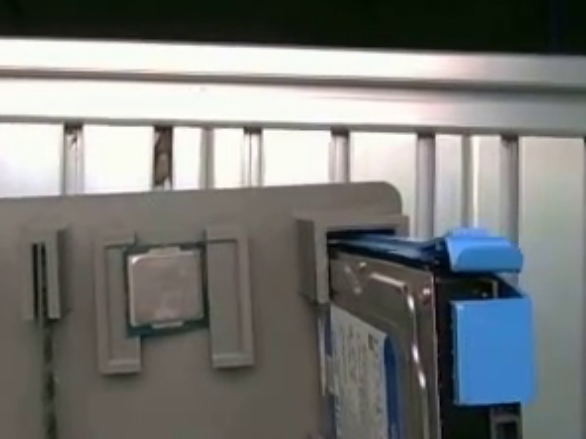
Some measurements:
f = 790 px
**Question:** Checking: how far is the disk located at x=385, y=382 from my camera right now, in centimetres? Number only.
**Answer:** 23.8

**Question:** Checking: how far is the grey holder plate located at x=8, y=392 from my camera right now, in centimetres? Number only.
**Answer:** 33.4

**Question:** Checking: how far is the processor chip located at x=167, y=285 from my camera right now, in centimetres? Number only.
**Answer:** 33.2

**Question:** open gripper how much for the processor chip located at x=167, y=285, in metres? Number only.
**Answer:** 0.032

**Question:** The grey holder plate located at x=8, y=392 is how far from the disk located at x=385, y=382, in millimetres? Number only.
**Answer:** 174

